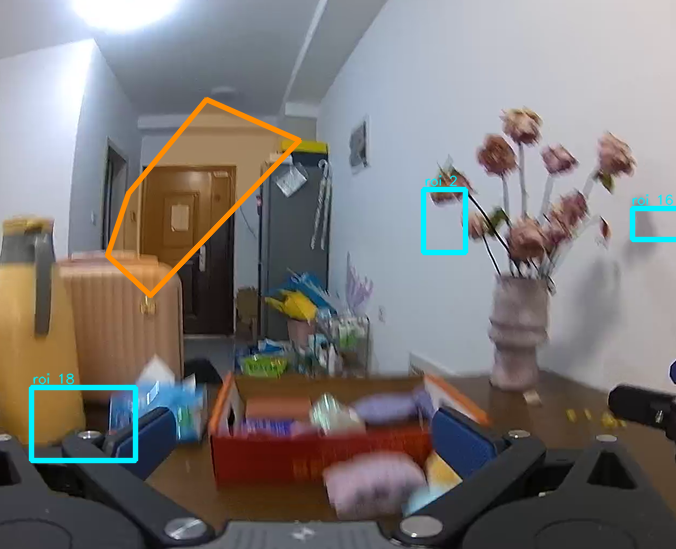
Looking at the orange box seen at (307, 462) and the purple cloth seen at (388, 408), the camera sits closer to the orange box.
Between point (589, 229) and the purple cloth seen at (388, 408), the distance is 65.5 cm.
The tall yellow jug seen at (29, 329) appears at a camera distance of 38.7 cm.
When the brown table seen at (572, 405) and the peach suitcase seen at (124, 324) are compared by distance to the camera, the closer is the peach suitcase.
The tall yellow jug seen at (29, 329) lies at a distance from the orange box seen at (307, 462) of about 37.5 cm.
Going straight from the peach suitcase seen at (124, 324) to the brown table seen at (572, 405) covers 81.8 cm.
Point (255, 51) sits 292.5 cm from the camera.
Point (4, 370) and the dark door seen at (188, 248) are 445.4 cm apart.
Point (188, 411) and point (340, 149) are 272.7 cm apart.
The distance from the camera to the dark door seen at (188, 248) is 459.4 cm.
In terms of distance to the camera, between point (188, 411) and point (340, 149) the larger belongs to point (340, 149).
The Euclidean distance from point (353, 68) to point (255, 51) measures 92.1 cm.
